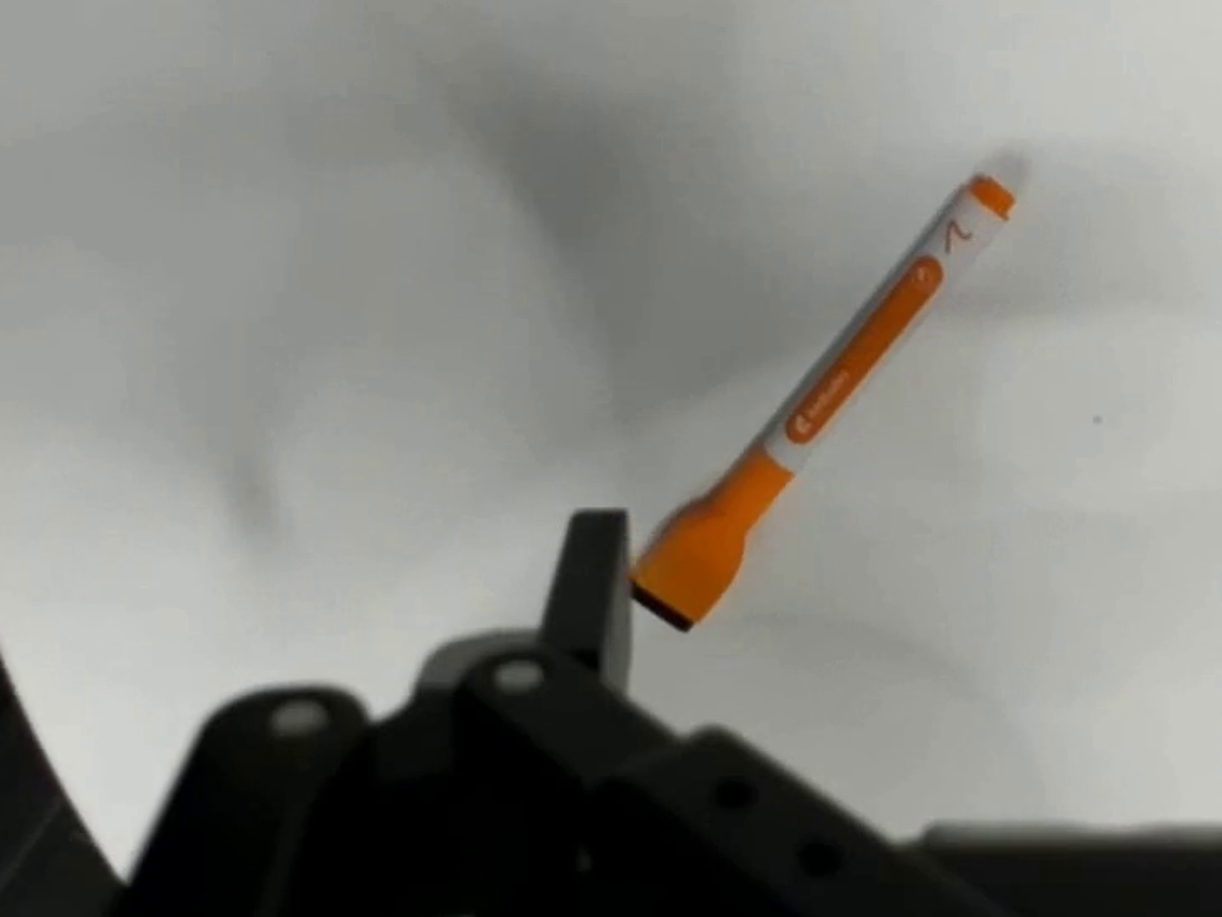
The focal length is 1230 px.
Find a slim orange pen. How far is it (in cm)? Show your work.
Location: (690, 558)
Edges: (653, 612), (987, 175)
Apparent size = sqrt((987 - 653)^2 + (612 - 175)^2) = 550 px
Actual size: about 11.6 cm
Distance from the camera = focal length * actual size / apparent size = 1230 * 11.6 / 550 = 25.9 cm
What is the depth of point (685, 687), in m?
0.293
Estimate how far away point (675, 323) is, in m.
0.263
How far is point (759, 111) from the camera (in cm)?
24.7
